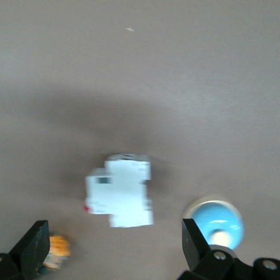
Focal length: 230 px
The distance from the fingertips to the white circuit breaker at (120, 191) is 8 centimeters.
